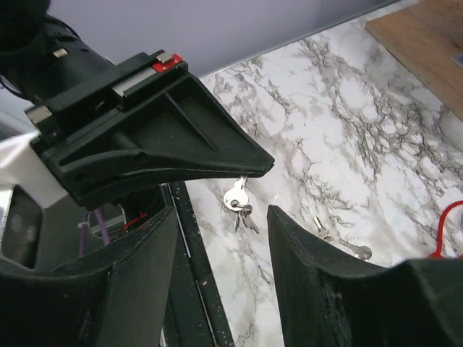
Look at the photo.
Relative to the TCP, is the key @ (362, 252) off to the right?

Yep.

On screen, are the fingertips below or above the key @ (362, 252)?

Above.

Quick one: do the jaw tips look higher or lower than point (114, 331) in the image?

Higher.

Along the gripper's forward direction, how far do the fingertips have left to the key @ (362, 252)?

0.087 m.

